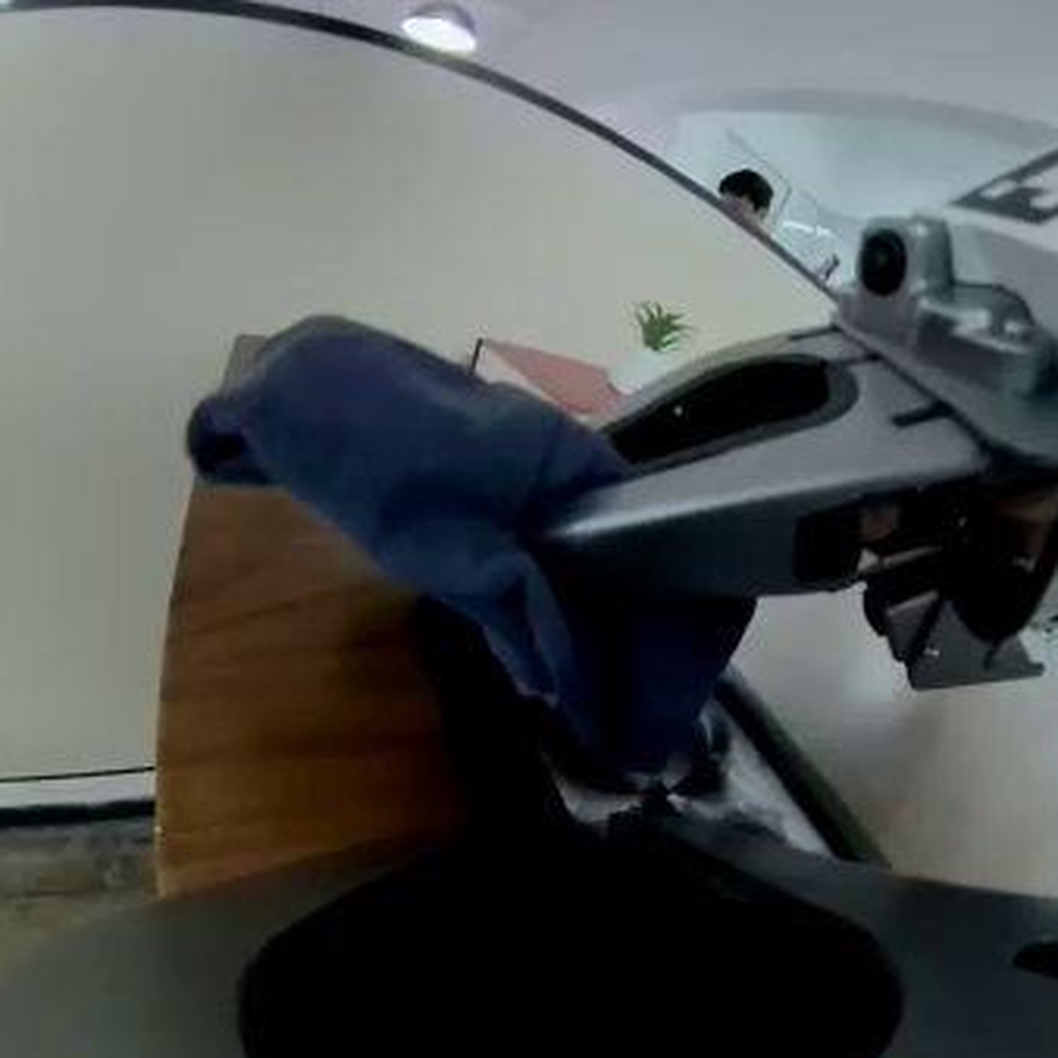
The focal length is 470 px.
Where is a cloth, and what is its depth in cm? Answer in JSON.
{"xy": [421, 458], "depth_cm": 8.4}
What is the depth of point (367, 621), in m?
0.153
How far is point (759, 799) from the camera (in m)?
0.139
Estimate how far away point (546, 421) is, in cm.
10.0
